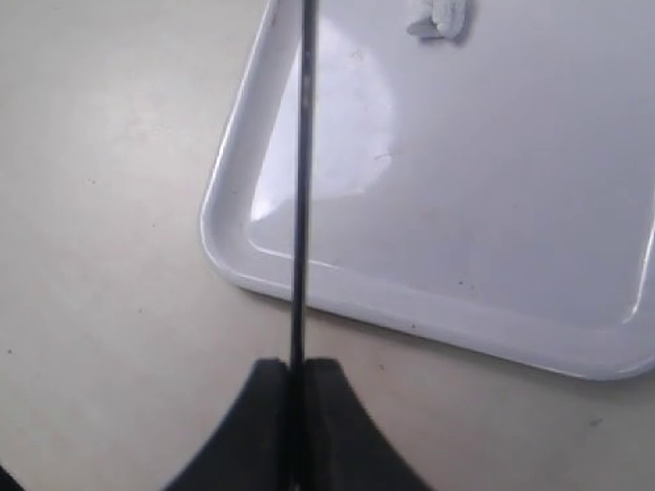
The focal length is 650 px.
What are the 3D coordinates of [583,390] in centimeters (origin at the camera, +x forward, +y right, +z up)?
(23.1, 8.8, -5.0)

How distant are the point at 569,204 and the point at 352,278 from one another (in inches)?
3.39

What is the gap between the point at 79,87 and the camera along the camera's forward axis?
0.330 meters

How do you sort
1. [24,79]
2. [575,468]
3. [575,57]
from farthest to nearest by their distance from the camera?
1. [24,79]
2. [575,57]
3. [575,468]

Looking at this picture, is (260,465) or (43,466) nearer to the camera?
(260,465)

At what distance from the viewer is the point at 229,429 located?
0.293 feet

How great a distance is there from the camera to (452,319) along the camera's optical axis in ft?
0.802

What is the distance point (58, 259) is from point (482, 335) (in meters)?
0.201

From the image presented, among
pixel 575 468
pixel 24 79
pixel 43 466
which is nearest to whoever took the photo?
pixel 575 468

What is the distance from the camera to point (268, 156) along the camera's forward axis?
0.944 ft

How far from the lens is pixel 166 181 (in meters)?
0.301

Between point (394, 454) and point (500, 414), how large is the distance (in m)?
0.163

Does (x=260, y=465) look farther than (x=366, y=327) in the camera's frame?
No

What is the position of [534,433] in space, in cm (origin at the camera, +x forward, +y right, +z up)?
(23.2, 7.2, -6.6)

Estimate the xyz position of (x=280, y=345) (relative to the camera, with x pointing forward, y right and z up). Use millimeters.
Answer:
(266, -20, -41)

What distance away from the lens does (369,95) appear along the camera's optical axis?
280 millimetres

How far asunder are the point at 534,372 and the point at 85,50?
26.8 centimetres

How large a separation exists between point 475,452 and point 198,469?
0.177 metres

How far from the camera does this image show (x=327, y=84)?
0.943ft

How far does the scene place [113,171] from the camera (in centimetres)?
31.2

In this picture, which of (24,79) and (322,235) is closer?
(322,235)

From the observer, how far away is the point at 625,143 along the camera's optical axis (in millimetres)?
245

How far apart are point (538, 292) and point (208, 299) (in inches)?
5.33
